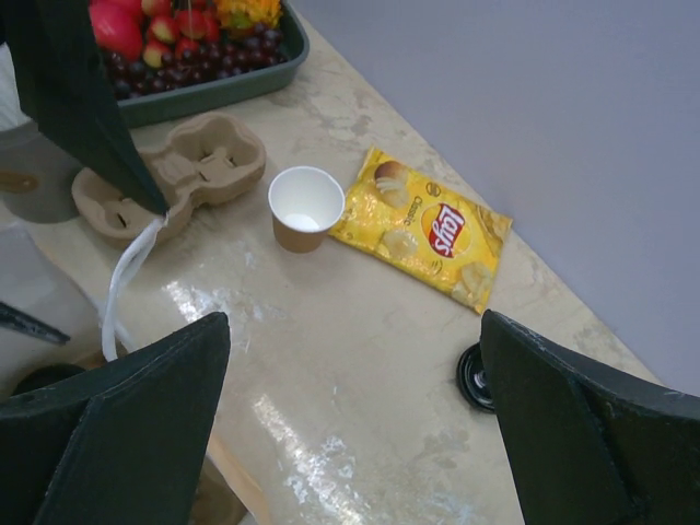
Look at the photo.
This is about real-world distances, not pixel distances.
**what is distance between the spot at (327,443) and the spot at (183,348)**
Roughly 40.7 cm in a straight line.

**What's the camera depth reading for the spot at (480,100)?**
Somewhere near 59.5 cm.

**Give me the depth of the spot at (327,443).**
It's about 47.7 cm away.

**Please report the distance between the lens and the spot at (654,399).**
The depth is 7.3 cm.

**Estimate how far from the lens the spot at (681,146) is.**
Looks like 44.8 cm.

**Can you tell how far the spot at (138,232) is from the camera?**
I'd estimate 44.8 cm.

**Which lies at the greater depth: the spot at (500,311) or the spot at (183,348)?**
It's the spot at (500,311).

